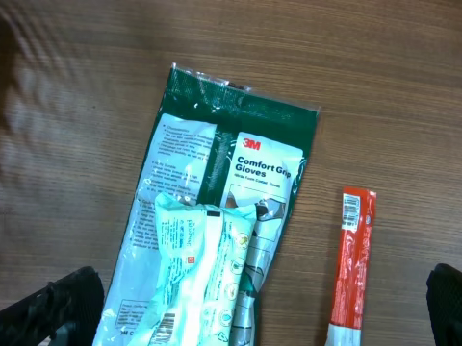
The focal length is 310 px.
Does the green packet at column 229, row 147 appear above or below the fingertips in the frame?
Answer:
above
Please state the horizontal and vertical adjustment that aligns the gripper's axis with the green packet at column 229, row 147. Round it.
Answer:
0.03m to the left, then 0.03m down
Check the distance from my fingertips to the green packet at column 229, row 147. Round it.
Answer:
roughly 0.19m
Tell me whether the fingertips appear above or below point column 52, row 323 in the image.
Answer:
above
